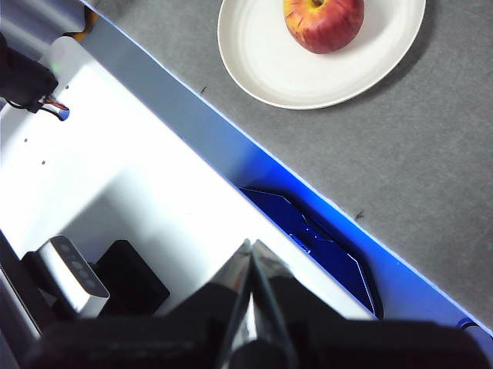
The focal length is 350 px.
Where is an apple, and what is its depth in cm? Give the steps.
Pixel: (323, 21)
Edge pixels: (286, 27), (360, 27)
Size in the image = 360 - 286 = 74 px
Physical size ≈ 6.7 cm
Depth = focal length * physical size / size in the image = 350 * 6.7 / 74 = 31.7 cm
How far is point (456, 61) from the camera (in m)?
0.310
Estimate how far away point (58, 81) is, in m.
0.468
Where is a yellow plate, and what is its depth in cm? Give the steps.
Pixel: (269, 69)
Edge pixels: (221, 54), (404, 54)
Size in the image = 404 - 221 = 183 px
Physical size ≈ 18.1 cm
Depth = focal length * physical size / size in the image = 350 * 18.1 / 183 = 34.6 cm
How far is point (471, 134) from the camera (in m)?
0.296
